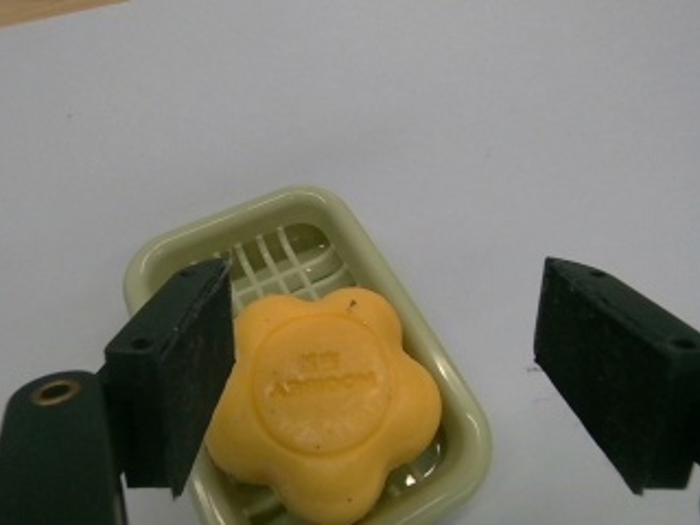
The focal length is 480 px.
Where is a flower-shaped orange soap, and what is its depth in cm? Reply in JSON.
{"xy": [327, 399], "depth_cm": 12.3}
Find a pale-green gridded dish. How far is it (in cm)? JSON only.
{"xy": [302, 215], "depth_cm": 18.4}
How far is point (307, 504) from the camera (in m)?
0.118
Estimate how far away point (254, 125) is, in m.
0.243
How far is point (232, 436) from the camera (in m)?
0.123
